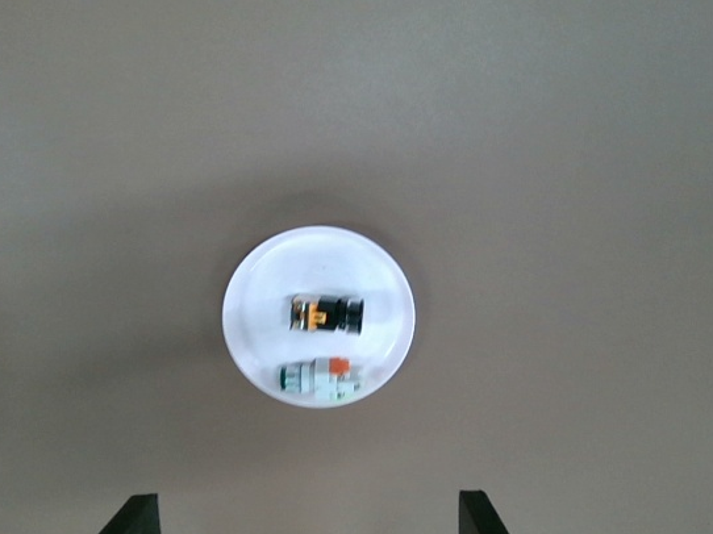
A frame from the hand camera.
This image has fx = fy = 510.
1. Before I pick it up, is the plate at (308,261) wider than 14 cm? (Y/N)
Y
